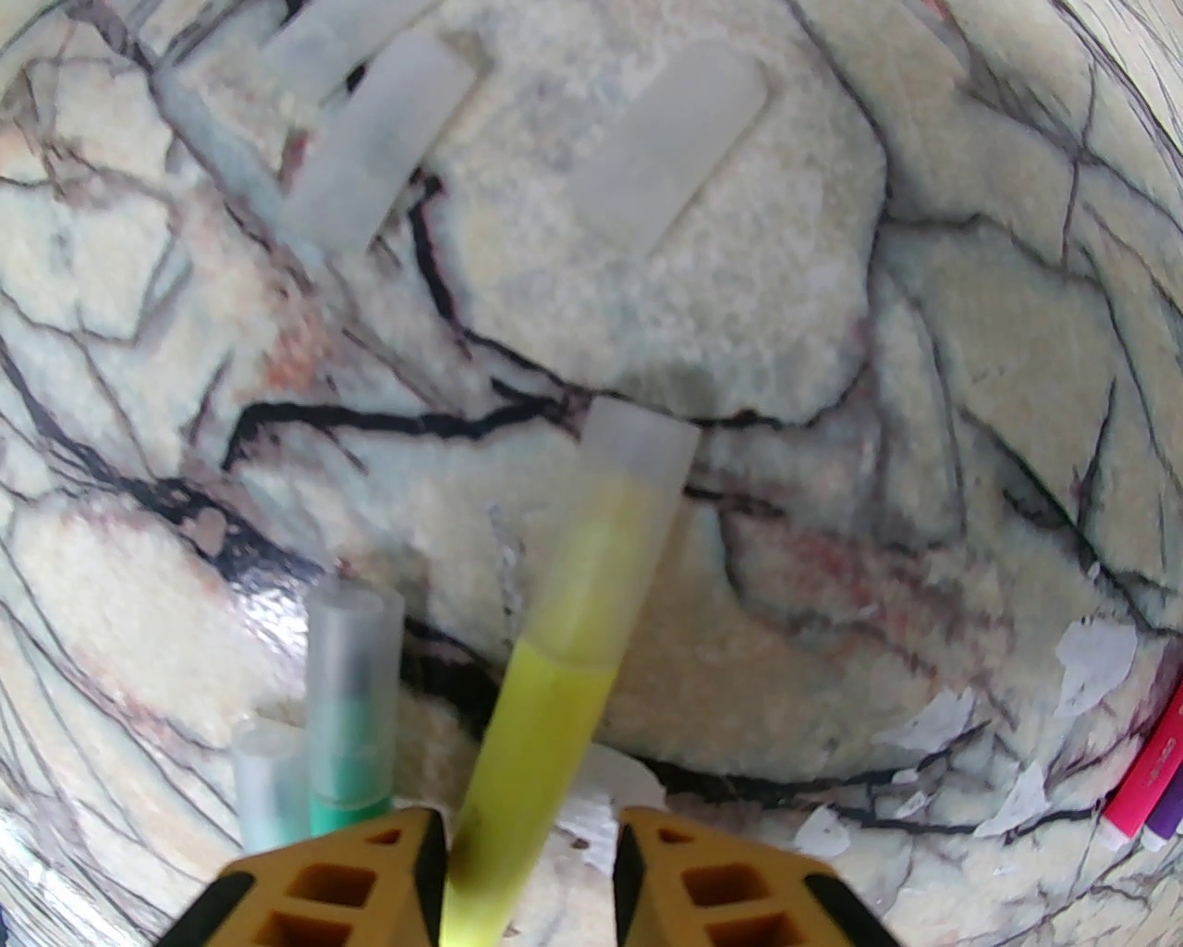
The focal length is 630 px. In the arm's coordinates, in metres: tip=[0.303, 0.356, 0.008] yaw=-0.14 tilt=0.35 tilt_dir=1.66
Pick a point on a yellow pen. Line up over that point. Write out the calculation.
Yellow pen: pixel (634, 451)
Where the gripper would land: (546, 787)
Gap right in the image ≈ 0.012 m
Gap up in the image ≈ 0.052 m
Image right, in the arm's axes = (cos(yaw), sin(yaw)) = (cos(-0.14), sin(-0.14)) = (0.990, -0.140)
Image up, in the arm's axes = (-sin(yaw), cos(yaw)) = (0.140, 0.990)
Move = gap right · image right + gap up · image up = 0.012 · (0.990, -0.140) + 0.052 · (0.140, 0.990) = (0.019, 0.050) m
Target = tip + move = (0.303, 0.356) + (0.019, 0.050) = (0.322, 0.406) m
Distance to move = √(0.019² + 0.050²) = 0.053 m
Already lined up (within 0.02 m)? 0.053 ≥ 0.02, so no
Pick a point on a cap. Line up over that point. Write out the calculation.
Cap: pixel (355, 622)
Where the gripper would land: (546, 787)
Gap right in the image ≈ -0.028 m
Gap up in the image ≈ 0.028 m
Image right, in the arm's axes = (cos(yaw), sin(yaw)) = (cos(-0.14), sin(-0.14)) = (0.990, -0.140)
Image up, in the arm's axes = (-sin(yaw), cos(yaw)) = (0.140, 0.990)
Move = gap right · image right + gap up · image up = -0.028 · (0.990, -0.140) + 0.028 · (0.140, 0.990) = (-0.024, 0.032) m
Target = tip + move = (0.303, 0.356) + (-0.024, 0.032) = (0.279, 0.388) m
Distance to move = √((-0.024)² + 0.032²) = 0.040 m
Already lined up (within 0.02 m)? 0.040 ≥ 0.02, so no
